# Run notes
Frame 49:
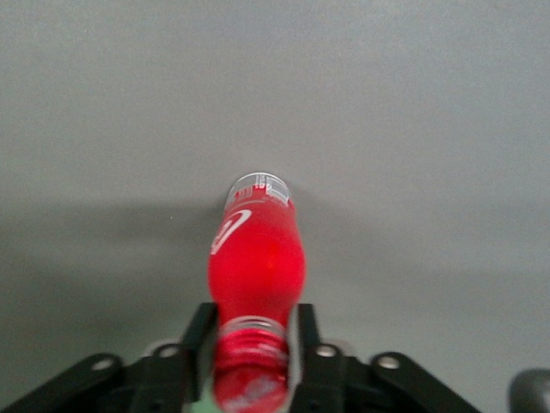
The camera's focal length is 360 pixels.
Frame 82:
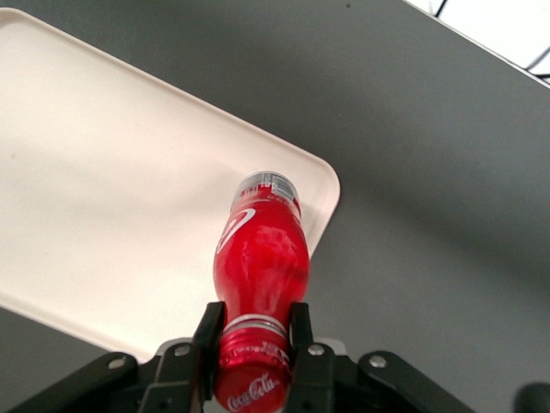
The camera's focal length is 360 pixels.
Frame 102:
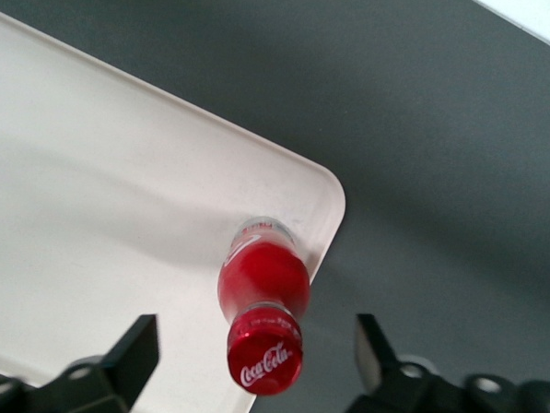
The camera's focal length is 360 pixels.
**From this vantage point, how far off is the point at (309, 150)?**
Looks like 0.309 meters.

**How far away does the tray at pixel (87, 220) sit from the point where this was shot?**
Somewhere near 0.297 meters.

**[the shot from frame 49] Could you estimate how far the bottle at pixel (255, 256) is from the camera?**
0.154 meters or so.

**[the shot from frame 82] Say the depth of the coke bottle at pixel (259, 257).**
It's about 0.152 meters away.

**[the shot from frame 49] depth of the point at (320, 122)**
Around 0.271 meters.

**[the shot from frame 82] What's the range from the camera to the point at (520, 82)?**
0.388 meters from the camera.

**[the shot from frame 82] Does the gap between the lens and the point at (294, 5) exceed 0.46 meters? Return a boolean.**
False

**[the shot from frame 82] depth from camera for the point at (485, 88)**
That's 0.385 meters.

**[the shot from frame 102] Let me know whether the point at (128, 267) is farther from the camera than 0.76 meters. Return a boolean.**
False

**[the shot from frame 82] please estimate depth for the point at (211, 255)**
Approximately 0.372 meters.

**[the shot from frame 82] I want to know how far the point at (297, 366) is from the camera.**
0.101 meters.

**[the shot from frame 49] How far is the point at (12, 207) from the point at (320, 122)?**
Somewhere around 0.258 meters.

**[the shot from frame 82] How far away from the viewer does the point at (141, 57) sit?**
The depth is 0.347 meters.

